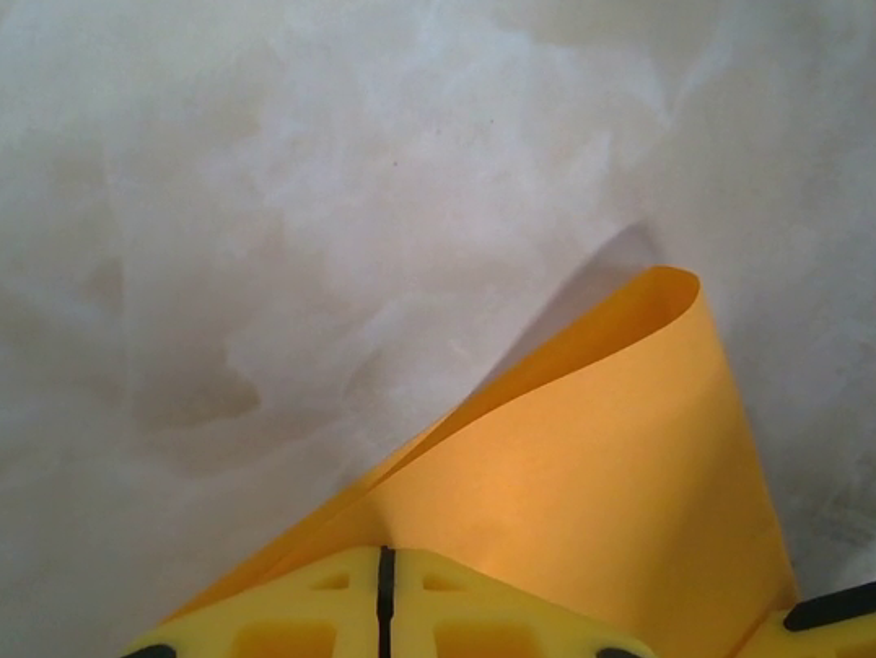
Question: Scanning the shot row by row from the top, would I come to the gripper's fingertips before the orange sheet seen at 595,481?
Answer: No.

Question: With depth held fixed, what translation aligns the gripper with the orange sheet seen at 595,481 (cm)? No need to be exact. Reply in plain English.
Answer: For a straight-on approach to the orange sheet seen at 595,481, shift the end effector 3 cm right and 1 cm up.

